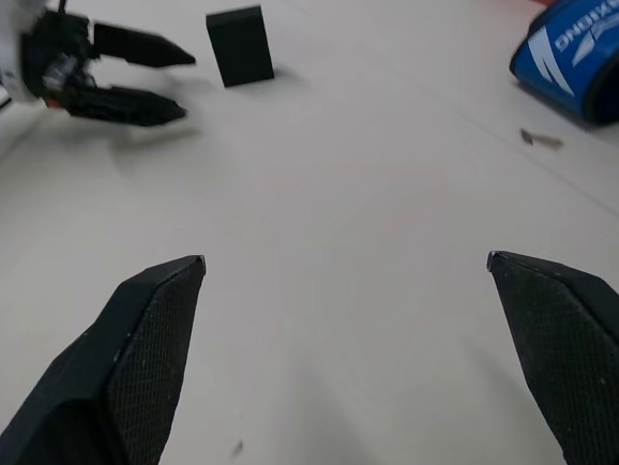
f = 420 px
When you look at this photo, can you tell me which of the two, the spot at (95, 122) or the spot at (298, 377), is positioned farther away from the camera that took it?
A: the spot at (95, 122)
B: the spot at (298, 377)
A
When you look at this photo, can you tell me which of the two, the spot at (325, 445) or the spot at (179, 83), is positioned farther away from the camera that took it?
A: the spot at (179, 83)
B: the spot at (325, 445)
A
When you look at this photo, can you tell me which of the two, the spot at (594, 114) or the spot at (291, 360), is positioned farther away from the camera that took it?
A: the spot at (594, 114)
B: the spot at (291, 360)
A
Say the depth of the spot at (307, 385).
A: 54.2cm
B: 18.5cm
C: 31.7cm
B
How much is the distance from the spot at (291, 360) to the spot at (325, 445)?
A: 4.0cm
B: 7.5cm
A
